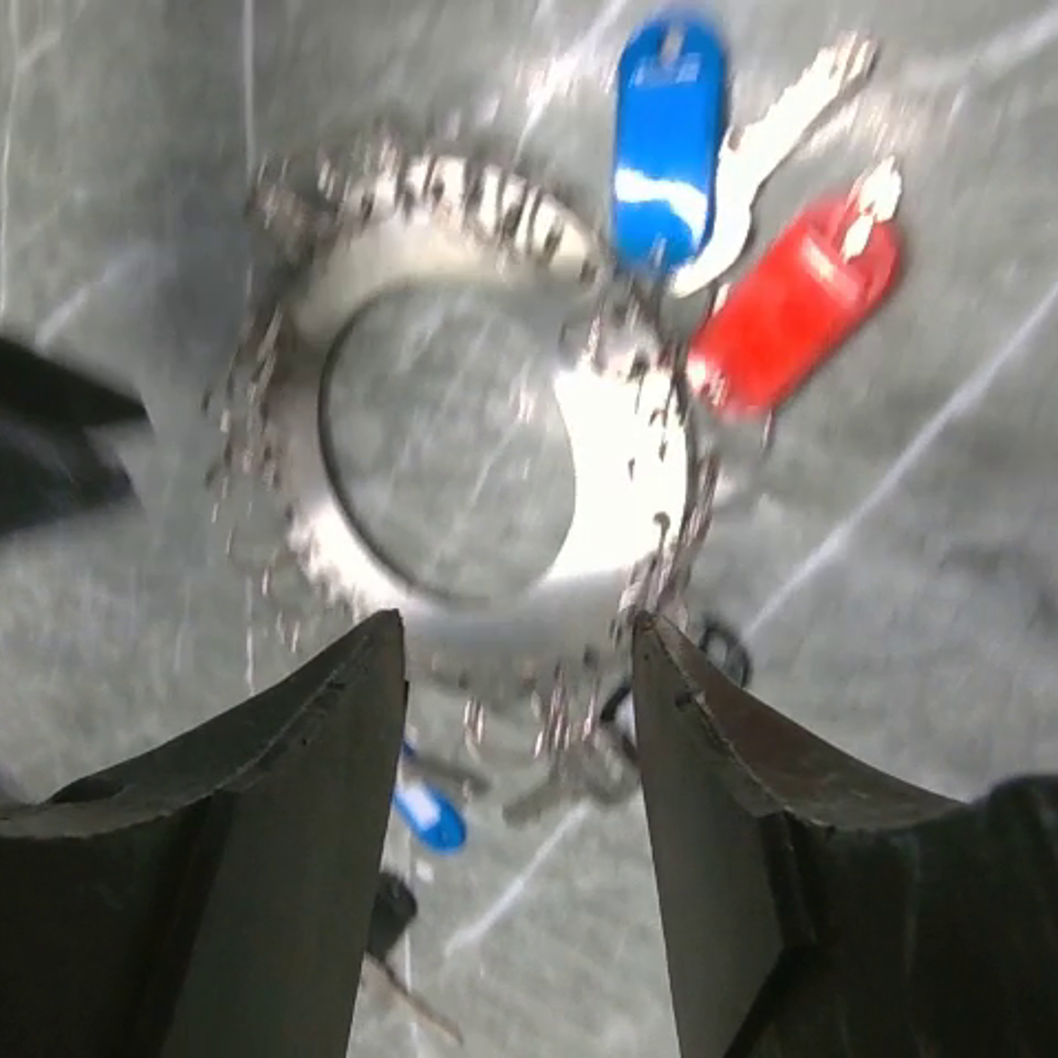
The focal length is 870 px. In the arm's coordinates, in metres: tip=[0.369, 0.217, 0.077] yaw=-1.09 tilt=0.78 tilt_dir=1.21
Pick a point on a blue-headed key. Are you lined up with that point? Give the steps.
Blue-headed key: at (673, 71)
Spot straight below the gripper: (677, 532)
Error right in the image ≈ -0.002 m
Error up in the image ≈ 0.095 m
Image right, in the arm's axes = (cos(yaw), sin(yaw)) = (cos(-1.09), sin(-1.09)) = (0.462, -0.887)
Image up, in the arm's axes = (-sin(yaw), cos(yaw)) = (0.887, 0.462)
Move = error right · image right + error up · image up = -0.002 · (0.462, -0.887) + 0.095 · (0.887, 0.462) = (0.083, 0.046) m
Goal = tip + move = (0.369, 0.217) + (0.083, 0.046) = (0.452, 0.263) m
Length of the move = √(0.083² + 0.046²) = 0.095 m
Lined up (within 0.02 m)? 0.095 ≥ 0.02, so no
